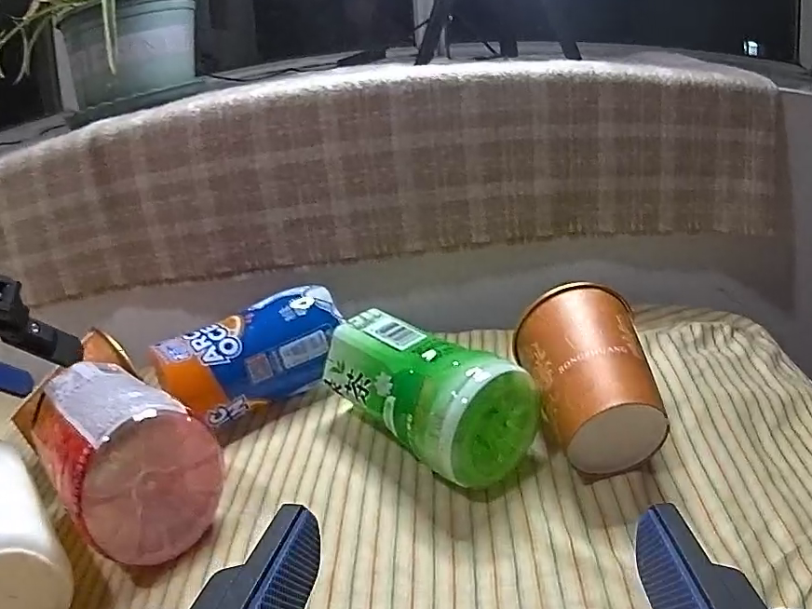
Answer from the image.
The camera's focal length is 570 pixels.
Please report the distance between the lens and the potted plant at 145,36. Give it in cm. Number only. 38.2
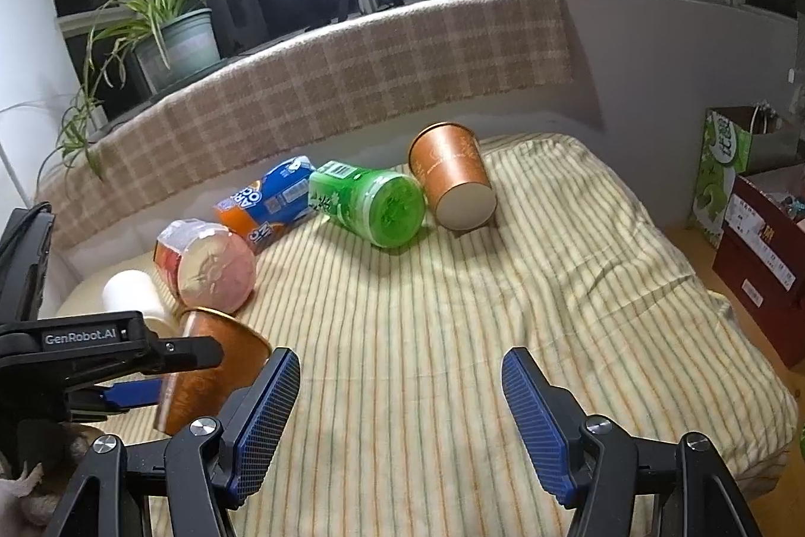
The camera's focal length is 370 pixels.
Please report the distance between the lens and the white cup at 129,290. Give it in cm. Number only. 26.4
